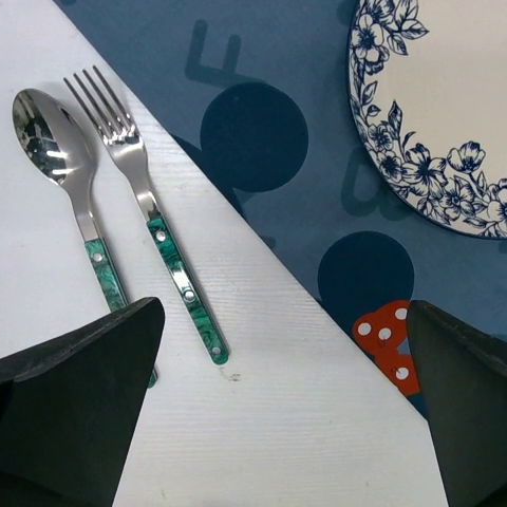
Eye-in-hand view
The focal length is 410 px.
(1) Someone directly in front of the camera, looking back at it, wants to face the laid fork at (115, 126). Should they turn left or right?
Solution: Right
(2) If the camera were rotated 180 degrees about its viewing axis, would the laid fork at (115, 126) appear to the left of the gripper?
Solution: No
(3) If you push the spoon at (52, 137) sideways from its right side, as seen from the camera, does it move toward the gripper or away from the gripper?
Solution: Away from the gripper
